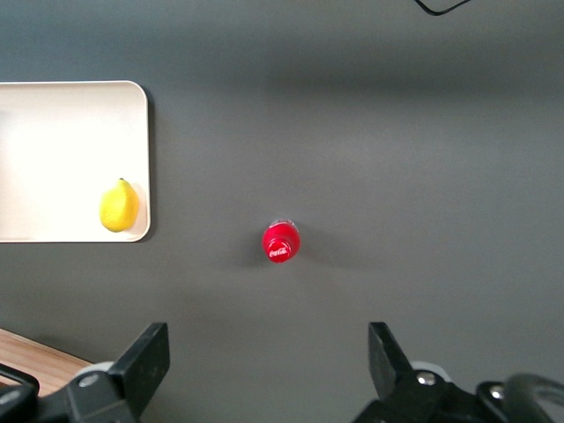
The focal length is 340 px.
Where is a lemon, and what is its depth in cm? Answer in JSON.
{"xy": [120, 202], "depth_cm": 52.5}
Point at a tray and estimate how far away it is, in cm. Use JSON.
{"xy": [73, 137], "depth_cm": 56.5}
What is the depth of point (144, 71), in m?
0.559
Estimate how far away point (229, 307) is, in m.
0.575
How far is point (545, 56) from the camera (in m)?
0.549
